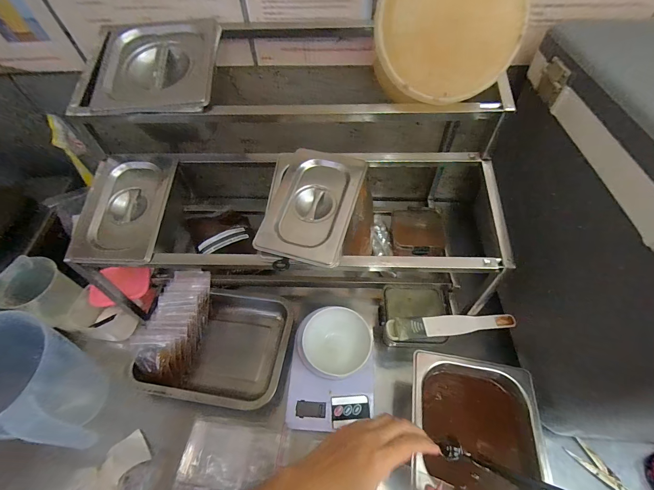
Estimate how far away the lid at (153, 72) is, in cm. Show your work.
Opposite edges: (99, 66), (215, 66)
Real size ≈ 17.3 cm
Size in the image = 215 - 99 = 116 px
Focal length ≈ 300 px
Distance from the camera = focal length × real size / size in the image = 300 × 17.3 / 116 = 44.7 cm
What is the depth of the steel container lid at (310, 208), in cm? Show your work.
Opposite edges: (325, 152), (294, 260)
Real size ≈ 15.9 cm
Size in the image = √((325 - 294)² + (260 - 152)²) = 112 px
Distance from the camera = focal length × real size / size in the image = 300 × 15.9 / 112 = 42.6 cm
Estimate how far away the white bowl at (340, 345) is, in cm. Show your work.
Opposite edges: (300, 341), (372, 341)
Real size ≈ 12.2 cm
Size in the image = 372 - 300 = 72 px
Distance from the camera = focal length × real size / size in the image = 300 × 12.2 / 72 = 50.8 cm
